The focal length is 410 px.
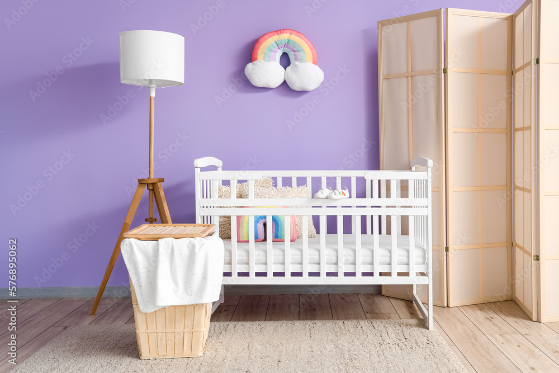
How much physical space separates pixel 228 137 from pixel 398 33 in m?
1.22

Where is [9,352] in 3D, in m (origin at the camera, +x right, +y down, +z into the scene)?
(-1.24, 0.76, 1.86)

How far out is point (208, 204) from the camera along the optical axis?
207cm

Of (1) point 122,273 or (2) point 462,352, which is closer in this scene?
(2) point 462,352

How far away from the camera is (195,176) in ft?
6.74

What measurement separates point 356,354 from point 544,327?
3.38ft

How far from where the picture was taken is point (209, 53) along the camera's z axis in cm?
262

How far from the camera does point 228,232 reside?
2266 mm

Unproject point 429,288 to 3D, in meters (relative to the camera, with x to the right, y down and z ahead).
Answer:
(0.75, 0.51, 2.03)

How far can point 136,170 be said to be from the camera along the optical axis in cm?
266

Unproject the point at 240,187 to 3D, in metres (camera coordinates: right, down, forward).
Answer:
(-0.23, 0.00, 2.42)

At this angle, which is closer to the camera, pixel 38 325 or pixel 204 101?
pixel 38 325

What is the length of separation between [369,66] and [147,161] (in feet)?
5.12

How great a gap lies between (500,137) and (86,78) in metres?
2.59

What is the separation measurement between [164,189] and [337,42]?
4.81ft

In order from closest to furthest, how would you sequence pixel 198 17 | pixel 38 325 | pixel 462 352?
pixel 462 352 → pixel 38 325 → pixel 198 17

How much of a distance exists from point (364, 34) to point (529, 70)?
3.16 ft

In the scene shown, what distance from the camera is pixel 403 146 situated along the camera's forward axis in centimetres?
247

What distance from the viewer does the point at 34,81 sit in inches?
104

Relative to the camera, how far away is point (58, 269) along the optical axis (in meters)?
2.70

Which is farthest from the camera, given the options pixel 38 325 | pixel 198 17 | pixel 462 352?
pixel 198 17

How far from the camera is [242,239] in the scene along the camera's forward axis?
82.7 inches

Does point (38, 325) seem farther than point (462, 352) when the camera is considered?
Yes
